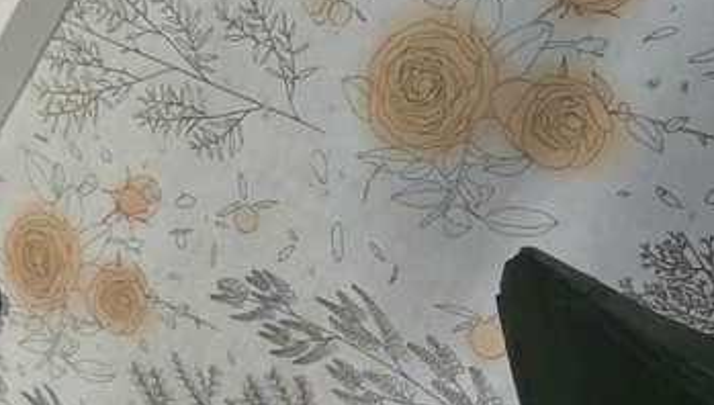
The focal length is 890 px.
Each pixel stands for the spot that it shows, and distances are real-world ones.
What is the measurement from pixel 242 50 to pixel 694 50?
0.139 m

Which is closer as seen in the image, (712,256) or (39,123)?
(712,256)

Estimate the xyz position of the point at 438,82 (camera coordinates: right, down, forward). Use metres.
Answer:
(0.024, -0.036, 0.271)

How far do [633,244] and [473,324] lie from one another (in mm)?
51

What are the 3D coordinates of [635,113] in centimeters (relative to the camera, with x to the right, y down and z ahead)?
(7.4, -2.5, 24.9)

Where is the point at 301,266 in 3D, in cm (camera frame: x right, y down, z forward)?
(-1.9, 2.1, 29.4)

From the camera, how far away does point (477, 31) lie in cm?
26.5

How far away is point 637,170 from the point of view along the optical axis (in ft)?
0.820

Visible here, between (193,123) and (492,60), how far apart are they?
10.8 cm

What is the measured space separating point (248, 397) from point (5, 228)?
128 mm

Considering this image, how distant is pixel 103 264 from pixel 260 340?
0.236ft

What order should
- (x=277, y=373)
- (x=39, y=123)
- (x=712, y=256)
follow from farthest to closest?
(x=39, y=123) → (x=277, y=373) → (x=712, y=256)

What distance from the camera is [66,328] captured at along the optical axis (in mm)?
338

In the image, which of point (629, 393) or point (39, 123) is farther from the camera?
point (39, 123)

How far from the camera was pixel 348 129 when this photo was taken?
11.18 inches

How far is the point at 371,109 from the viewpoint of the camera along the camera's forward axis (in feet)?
0.920

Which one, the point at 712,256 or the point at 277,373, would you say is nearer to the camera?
the point at 712,256

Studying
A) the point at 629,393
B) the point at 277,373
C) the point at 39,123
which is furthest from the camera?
the point at 39,123

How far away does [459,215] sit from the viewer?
0.271m

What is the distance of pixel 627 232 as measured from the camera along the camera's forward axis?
25.2 cm

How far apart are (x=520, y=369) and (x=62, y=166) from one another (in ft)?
0.783

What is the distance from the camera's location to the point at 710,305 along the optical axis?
245mm

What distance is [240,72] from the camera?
299 mm
